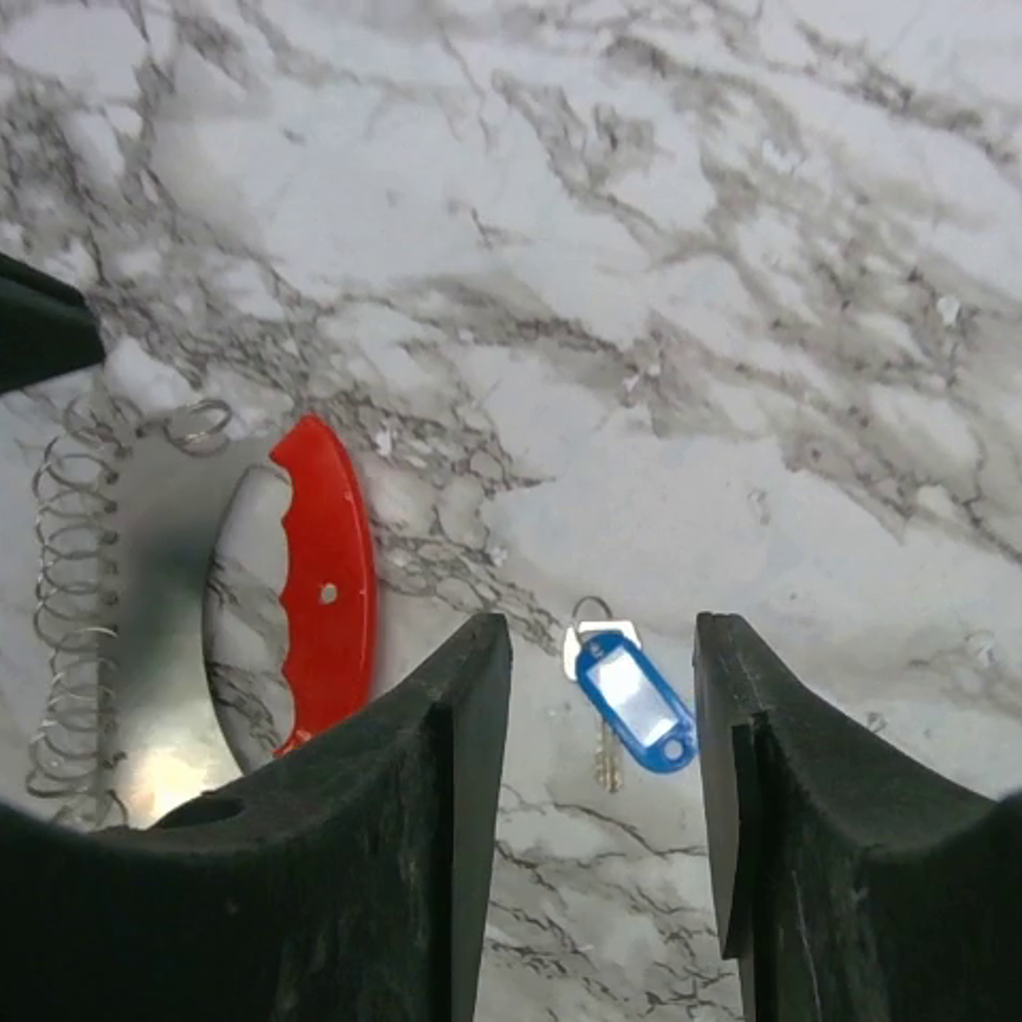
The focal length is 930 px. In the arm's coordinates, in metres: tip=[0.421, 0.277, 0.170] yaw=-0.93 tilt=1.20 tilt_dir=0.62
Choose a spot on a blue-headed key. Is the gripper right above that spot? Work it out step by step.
Blue-headed key: pixel (631, 701)
Spot straight below the gripper: (600, 725)
Offset right in the image ≈ 0.010 m
Offset up in the image ≈ 0.007 m
Image right, in the arm's axes = (cos(yaw), sin(yaw)) = (cos(-0.93), sin(-0.93)) = (0.598, -0.802)
Image up, in the arm's axes = (-sin(yaw), cos(yaw)) = (0.802, 0.598)
Move = offset right · image right + offset up · image up = 0.010 · (0.598, -0.802) + 0.007 · (0.802, 0.598) = (0.012, -0.004) m
Target = tip + move = (0.421, 0.277) + (0.012, -0.004) = (0.433, 0.273) m
Distance to move = √(0.012² + (-0.004)²) = 0.013 m
Lined up (within 0.02 m)? 0.013 < 0.02, so yes
